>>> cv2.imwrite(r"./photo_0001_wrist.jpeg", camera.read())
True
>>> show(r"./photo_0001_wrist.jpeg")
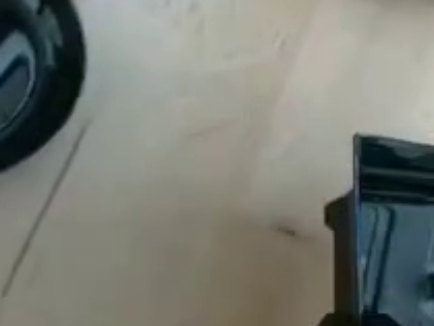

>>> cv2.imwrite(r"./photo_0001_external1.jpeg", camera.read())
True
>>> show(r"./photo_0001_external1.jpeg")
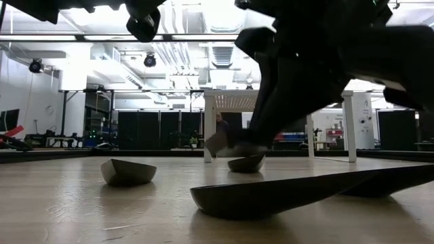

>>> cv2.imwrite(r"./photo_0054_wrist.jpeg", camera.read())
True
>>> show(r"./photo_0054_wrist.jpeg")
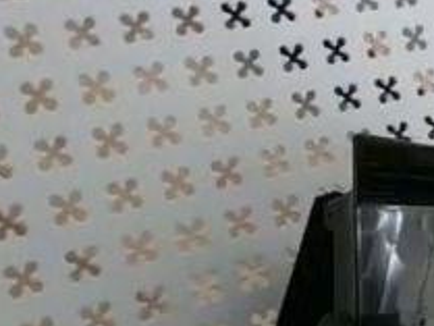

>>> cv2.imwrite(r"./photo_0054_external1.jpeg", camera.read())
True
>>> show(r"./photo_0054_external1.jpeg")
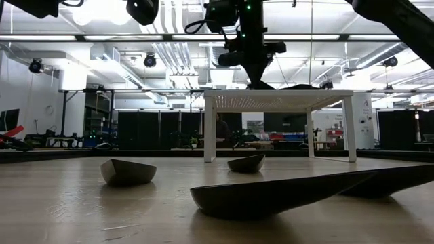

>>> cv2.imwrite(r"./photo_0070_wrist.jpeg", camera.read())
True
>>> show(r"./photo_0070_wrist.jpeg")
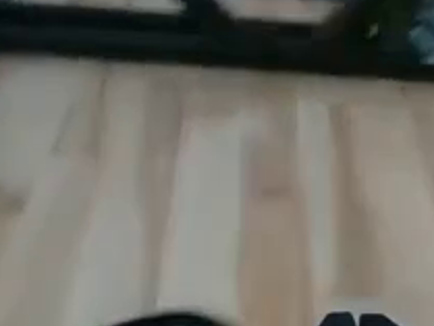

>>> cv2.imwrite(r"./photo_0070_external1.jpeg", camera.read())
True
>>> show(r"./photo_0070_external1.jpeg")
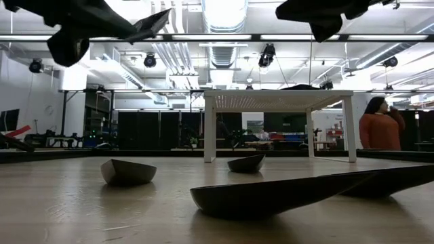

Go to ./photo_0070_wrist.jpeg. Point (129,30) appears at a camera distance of 63 cm.
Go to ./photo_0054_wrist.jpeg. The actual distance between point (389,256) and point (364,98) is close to 5 cm.
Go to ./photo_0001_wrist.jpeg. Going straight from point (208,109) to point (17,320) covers 6 cm.
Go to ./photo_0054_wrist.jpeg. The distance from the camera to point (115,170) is 14 cm.
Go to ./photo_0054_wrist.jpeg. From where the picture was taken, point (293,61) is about 16 cm away.
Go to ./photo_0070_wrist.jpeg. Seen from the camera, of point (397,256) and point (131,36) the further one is point (131,36).
